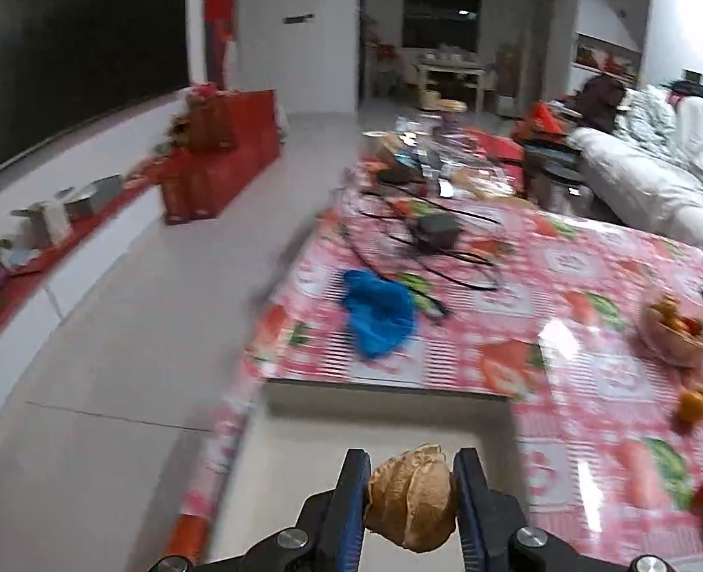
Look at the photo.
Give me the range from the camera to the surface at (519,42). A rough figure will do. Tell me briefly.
The camera sees the surface at (519,42) at a depth of 485 centimeters.
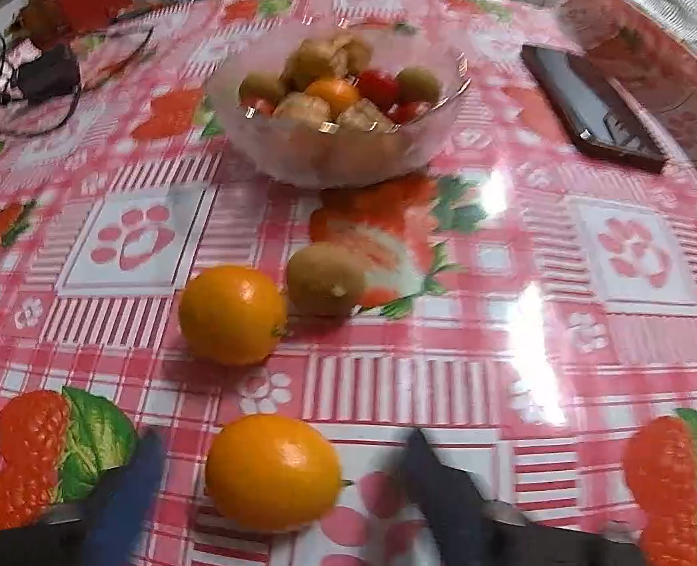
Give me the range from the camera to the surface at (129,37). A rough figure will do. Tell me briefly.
The camera sees the surface at (129,37) at a depth of 39 centimeters.
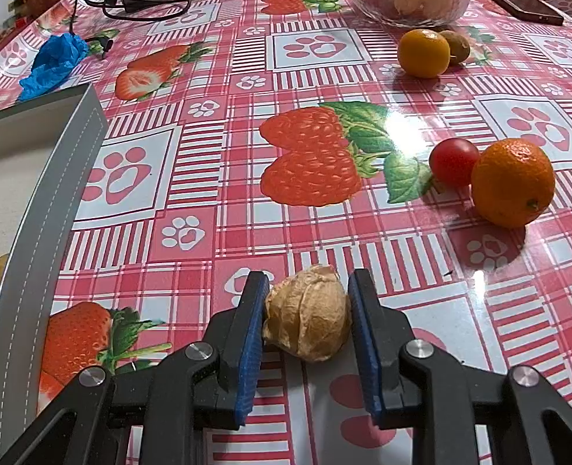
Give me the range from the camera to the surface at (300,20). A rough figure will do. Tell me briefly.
The camera sees the surface at (300,20) at a depth of 28 centimeters.
